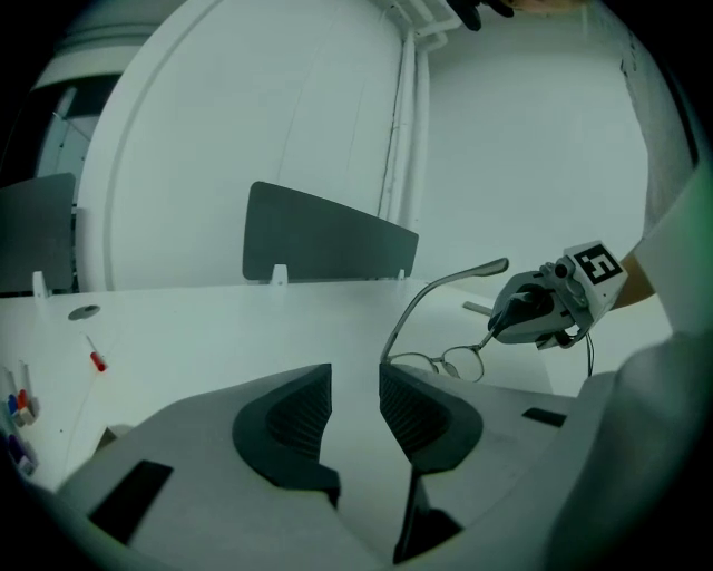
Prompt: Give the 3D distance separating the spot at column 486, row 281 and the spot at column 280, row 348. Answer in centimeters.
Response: Looks like 101.3 centimeters.

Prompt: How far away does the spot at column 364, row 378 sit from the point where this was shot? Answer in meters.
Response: Roughly 0.173 meters from the viewpoint.

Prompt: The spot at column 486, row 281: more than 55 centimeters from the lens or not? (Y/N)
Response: Y

